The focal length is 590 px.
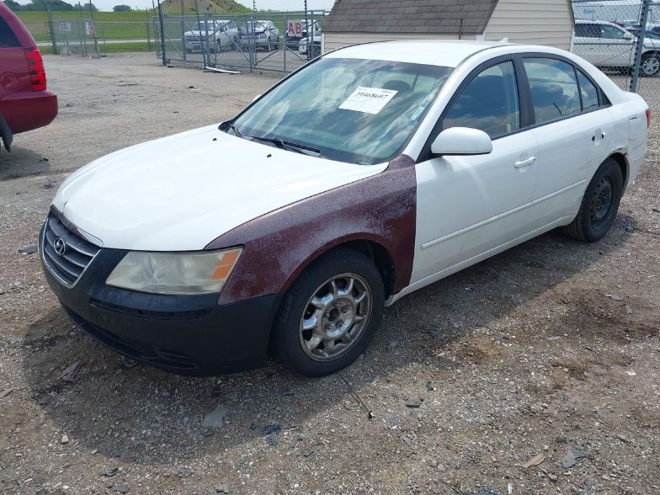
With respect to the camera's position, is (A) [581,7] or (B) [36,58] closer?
(B) [36,58]

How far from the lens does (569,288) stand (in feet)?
14.3

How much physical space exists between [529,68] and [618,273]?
1735 millimetres

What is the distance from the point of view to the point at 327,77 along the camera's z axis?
414 cm

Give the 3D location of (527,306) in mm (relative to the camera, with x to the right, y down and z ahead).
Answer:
(1354, 407, 4074)

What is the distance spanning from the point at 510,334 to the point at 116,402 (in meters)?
2.35

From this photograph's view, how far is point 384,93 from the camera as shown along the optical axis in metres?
3.69

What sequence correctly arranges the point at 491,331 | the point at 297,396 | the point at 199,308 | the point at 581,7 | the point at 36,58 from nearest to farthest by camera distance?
1. the point at 199,308
2. the point at 297,396
3. the point at 491,331
4. the point at 36,58
5. the point at 581,7

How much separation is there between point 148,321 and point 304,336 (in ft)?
2.68

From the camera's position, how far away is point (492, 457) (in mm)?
2711

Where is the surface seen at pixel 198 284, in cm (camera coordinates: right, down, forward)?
(-59, 16, 265)

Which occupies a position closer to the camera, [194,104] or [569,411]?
[569,411]

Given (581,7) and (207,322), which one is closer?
(207,322)

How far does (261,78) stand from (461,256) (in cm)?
1581

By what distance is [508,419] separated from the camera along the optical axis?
296 cm

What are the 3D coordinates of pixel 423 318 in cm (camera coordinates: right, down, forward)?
(62, 47, 390)

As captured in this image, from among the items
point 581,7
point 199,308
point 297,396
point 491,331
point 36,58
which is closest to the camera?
point 199,308

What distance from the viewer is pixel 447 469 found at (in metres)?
2.64

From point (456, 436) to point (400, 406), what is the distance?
33cm

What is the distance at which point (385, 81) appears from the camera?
3.79 meters

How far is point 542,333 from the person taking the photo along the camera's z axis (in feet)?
12.3

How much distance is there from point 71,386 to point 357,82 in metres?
2.52

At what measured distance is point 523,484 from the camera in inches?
101
